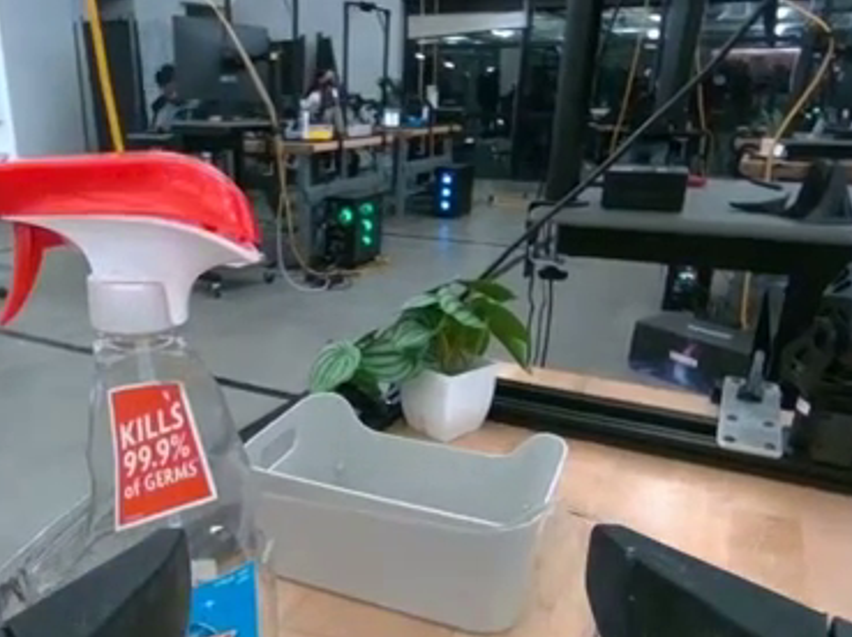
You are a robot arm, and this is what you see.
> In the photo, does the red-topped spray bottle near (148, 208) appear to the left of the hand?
yes
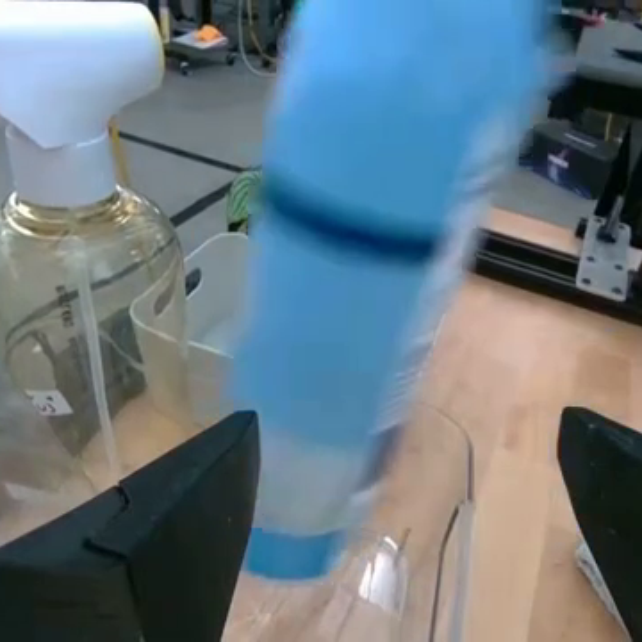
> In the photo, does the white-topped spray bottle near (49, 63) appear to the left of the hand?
yes
